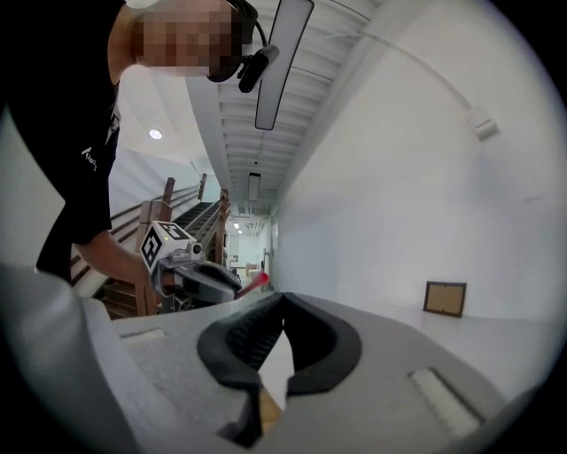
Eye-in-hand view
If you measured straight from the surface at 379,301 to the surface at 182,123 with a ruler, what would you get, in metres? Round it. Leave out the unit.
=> 3.99
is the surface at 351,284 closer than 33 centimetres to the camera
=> no
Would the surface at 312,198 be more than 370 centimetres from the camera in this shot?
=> no
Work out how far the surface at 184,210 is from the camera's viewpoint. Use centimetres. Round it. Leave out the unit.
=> 379
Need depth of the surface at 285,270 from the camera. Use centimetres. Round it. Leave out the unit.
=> 245
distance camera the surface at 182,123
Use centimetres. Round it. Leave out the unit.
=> 202
